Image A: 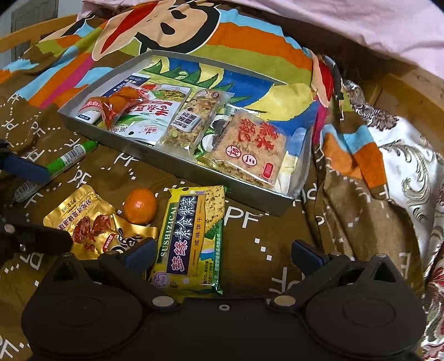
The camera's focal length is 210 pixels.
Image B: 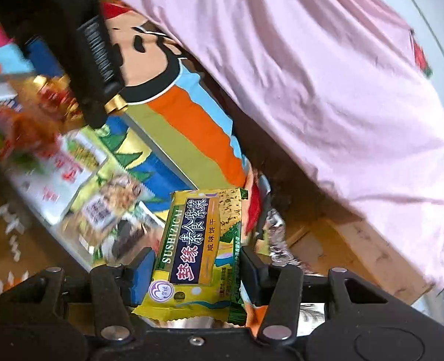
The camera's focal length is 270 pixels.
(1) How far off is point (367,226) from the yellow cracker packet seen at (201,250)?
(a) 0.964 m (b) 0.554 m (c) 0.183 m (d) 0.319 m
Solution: (b)
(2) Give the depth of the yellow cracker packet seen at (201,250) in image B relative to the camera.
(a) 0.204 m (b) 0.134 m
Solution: (b)
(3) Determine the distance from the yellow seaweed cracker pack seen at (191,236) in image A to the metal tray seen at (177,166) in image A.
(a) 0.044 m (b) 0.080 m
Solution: (b)
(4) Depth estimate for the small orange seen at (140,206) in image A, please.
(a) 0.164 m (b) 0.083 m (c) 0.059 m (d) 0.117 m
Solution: (a)
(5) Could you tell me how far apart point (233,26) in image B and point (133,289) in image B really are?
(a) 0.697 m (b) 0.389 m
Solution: (a)
